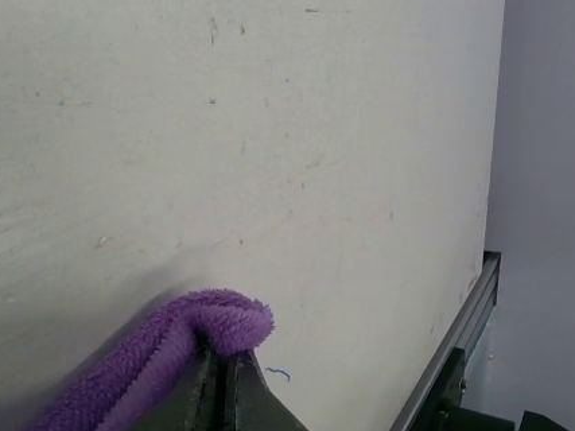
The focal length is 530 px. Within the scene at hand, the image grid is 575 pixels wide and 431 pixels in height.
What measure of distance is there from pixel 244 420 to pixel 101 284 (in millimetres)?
62

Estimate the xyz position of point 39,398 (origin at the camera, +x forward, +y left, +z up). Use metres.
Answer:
(0.116, 0.058, -0.043)

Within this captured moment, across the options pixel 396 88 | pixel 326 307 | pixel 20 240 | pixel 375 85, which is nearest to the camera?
pixel 20 240

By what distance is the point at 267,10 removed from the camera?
0.182 meters

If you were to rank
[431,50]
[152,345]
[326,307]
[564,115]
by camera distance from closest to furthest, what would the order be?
[152,345]
[326,307]
[431,50]
[564,115]

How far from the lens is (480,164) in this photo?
1.705 feet

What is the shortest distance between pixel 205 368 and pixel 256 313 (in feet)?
0.083

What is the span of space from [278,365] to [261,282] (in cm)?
4.2

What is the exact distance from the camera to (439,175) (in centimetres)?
39.7

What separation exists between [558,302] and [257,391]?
647 mm

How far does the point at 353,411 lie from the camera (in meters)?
0.301

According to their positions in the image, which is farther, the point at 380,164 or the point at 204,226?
the point at 380,164

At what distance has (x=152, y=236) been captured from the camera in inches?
5.68

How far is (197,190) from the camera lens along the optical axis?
159 millimetres

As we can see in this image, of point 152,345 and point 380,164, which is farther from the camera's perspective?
point 380,164

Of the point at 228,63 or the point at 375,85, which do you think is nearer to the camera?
the point at 228,63

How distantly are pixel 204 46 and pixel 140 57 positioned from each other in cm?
2.6

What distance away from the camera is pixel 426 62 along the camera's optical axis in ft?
1.109

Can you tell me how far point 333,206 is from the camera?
244 millimetres

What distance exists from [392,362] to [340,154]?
176mm

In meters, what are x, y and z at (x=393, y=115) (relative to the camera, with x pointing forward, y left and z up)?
(0.299, -0.058, 0.055)

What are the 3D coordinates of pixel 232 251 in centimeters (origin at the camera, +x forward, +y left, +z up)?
(17.8, 1.9, -1.2)

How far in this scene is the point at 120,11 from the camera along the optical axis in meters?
0.128
